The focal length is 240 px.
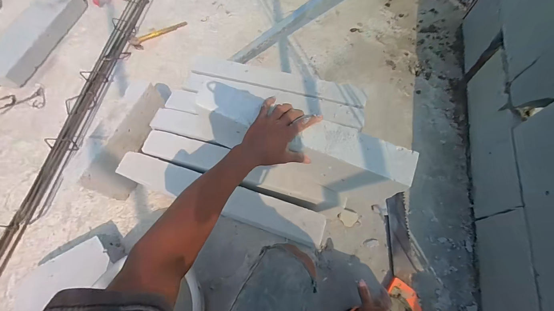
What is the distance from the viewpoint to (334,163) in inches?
19.16

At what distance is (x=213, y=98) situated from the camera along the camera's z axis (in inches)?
20.79

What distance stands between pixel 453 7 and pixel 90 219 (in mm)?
1956

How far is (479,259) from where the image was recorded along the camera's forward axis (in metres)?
0.763

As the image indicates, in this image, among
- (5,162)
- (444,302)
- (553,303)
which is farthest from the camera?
(5,162)

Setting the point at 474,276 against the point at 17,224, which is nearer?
the point at 474,276

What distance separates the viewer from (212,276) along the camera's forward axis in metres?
0.717

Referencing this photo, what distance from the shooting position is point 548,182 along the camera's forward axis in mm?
588

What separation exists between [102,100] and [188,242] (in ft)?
3.644

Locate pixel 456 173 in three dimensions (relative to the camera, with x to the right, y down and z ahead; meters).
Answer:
(0.671, 0.068, 0.903)

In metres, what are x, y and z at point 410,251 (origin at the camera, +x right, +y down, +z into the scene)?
(0.421, 0.305, 0.764)

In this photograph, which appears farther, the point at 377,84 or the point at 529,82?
the point at 377,84

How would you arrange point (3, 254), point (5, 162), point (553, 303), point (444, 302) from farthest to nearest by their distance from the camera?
point (5, 162)
point (3, 254)
point (444, 302)
point (553, 303)

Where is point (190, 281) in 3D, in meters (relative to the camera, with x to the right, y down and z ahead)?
(-0.205, 0.298, 0.572)

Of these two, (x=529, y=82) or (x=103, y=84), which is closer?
(x=529, y=82)

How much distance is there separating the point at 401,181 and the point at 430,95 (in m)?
0.815

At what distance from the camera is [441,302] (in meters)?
0.709

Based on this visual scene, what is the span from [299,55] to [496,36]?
782mm

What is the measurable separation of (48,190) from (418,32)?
178.2 cm

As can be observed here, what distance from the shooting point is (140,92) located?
81.2 cm

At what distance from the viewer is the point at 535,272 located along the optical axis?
0.629 meters

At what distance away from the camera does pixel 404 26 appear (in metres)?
1.266

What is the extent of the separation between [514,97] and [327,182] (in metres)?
0.741
